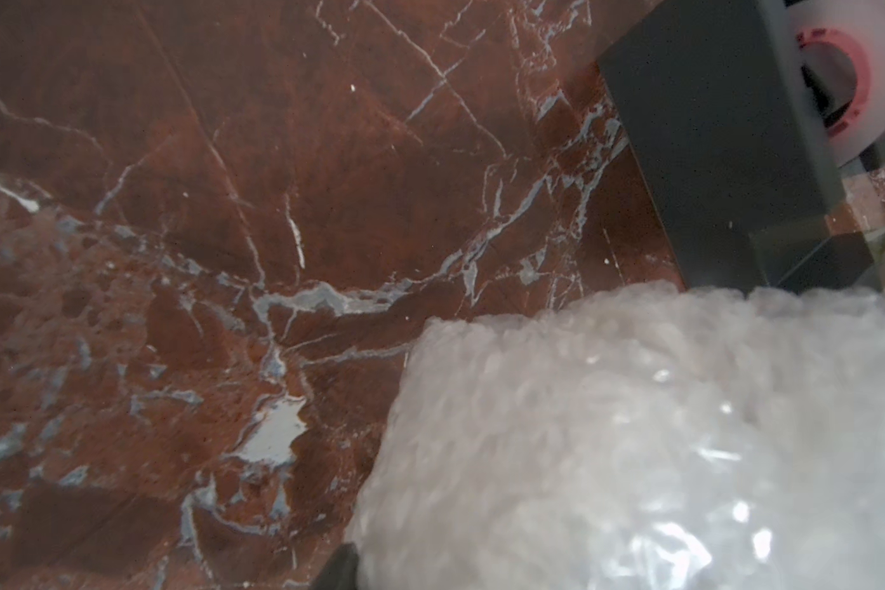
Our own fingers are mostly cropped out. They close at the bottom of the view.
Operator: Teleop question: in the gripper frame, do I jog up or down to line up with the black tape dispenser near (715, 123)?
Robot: In the gripper's own frame, the vertical direction toward the black tape dispenser near (715, 123) is up.
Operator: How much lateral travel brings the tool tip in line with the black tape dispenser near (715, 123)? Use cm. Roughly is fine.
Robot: The left-right offset of the black tape dispenser near (715, 123) with respect to the end effector is 9 cm to the right.
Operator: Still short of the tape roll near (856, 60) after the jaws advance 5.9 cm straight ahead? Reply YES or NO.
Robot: YES
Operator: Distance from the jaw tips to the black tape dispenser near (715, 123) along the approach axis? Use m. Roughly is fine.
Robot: The gripper's remaining advance to be level with the black tape dispenser near (715, 123) is 0.09 m.
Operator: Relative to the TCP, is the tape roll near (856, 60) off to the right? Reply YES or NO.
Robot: YES
